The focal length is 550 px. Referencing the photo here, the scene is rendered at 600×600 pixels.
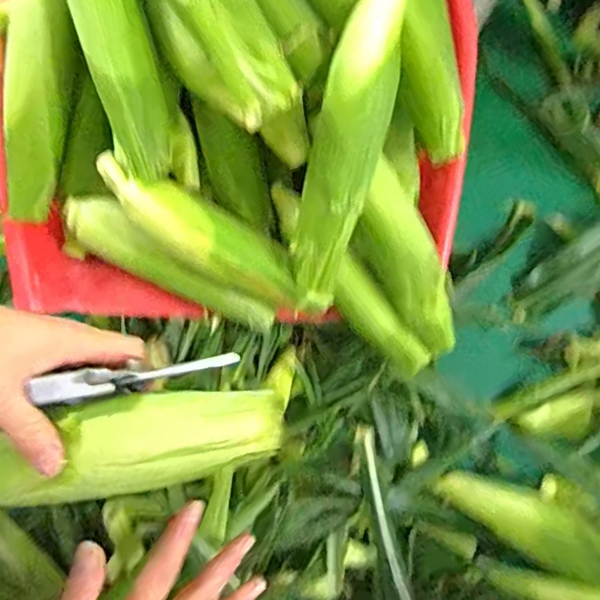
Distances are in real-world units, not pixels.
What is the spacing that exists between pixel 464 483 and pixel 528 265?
0.881ft

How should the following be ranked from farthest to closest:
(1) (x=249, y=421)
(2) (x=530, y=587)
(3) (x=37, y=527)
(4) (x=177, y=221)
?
(2) (x=530, y=587) > (3) (x=37, y=527) > (4) (x=177, y=221) > (1) (x=249, y=421)

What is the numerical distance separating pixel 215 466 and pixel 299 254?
212 millimetres

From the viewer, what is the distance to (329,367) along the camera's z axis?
1.901 feet

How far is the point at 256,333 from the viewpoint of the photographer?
20.96 inches

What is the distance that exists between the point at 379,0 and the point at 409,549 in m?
0.52

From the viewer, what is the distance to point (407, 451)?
0.61 meters

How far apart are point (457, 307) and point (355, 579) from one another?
31.2 centimetres

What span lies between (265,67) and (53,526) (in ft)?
1.43

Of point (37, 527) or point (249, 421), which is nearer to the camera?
point (249, 421)

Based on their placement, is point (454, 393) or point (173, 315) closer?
point (173, 315)

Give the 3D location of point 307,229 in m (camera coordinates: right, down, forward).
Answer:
(0.006, -0.059, 0.450)

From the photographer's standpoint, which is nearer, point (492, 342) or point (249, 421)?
point (249, 421)

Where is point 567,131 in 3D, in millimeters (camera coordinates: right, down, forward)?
(350, -223, 728)

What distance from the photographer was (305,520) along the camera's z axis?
568 mm

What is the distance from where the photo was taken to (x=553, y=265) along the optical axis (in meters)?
0.67

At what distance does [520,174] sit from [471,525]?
0.51 meters

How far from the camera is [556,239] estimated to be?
68.7 cm

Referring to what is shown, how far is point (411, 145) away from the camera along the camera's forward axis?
51.9cm

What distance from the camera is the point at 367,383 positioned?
57.2 centimetres

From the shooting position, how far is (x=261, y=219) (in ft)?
1.71

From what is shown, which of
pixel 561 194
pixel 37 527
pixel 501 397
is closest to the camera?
pixel 37 527

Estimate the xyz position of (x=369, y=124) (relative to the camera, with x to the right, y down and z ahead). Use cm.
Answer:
(5.3, -13.6, 41.4)
